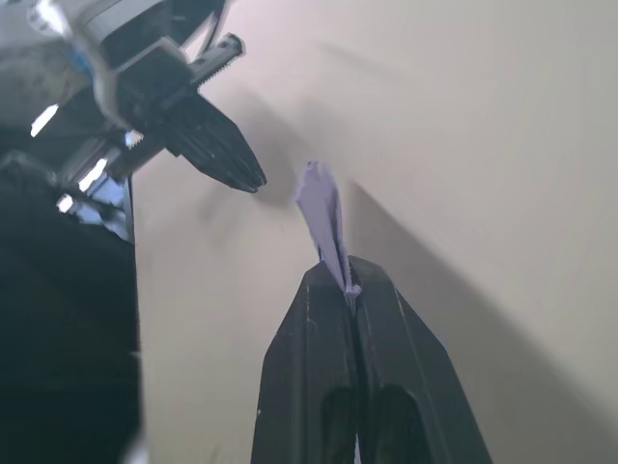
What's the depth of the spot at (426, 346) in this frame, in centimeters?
Somewhere near 6.5 centimeters.
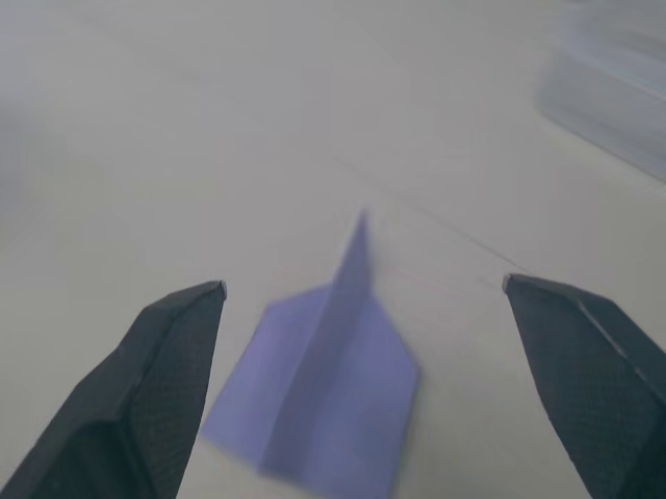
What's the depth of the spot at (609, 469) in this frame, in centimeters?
Somewhere near 6.5 centimeters.
